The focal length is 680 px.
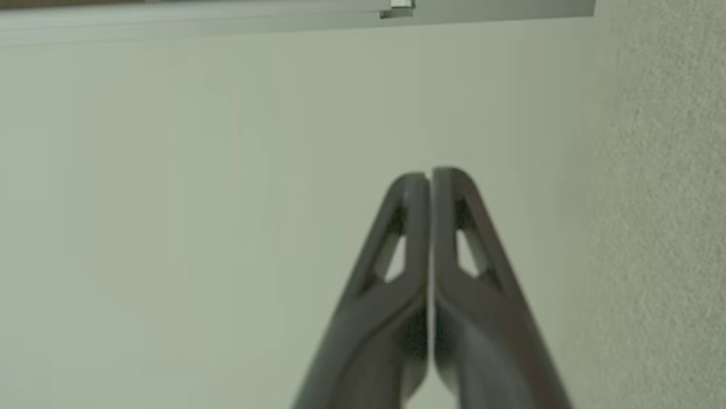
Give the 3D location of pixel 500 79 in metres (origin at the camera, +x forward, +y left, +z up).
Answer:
(0.779, -0.161, 0.145)

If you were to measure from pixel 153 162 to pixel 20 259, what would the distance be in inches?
10.06

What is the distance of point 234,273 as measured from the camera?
3.170 ft

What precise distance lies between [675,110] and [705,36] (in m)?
0.039

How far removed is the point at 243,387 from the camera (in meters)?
1.116

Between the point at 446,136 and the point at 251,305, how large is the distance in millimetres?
387

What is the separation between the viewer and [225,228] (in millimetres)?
918

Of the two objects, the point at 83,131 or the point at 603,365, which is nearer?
the point at 603,365

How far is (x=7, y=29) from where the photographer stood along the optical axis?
29.31 inches

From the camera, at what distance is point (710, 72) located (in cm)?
24.9

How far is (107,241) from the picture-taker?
93.3 cm

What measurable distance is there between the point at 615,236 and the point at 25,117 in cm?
70.6

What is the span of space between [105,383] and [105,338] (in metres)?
0.103

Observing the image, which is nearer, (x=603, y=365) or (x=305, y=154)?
(x=603, y=365)

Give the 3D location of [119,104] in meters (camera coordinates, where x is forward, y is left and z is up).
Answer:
(0.805, 0.281, 0.116)

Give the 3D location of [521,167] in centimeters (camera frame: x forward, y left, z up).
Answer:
(85.5, -20.2, 4.7)

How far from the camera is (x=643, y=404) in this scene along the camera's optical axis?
346 millimetres

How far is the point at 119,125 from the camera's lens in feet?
2.695

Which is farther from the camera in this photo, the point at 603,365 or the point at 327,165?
the point at 327,165

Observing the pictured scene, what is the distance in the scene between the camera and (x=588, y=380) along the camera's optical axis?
448 mm

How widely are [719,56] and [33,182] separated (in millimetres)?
832
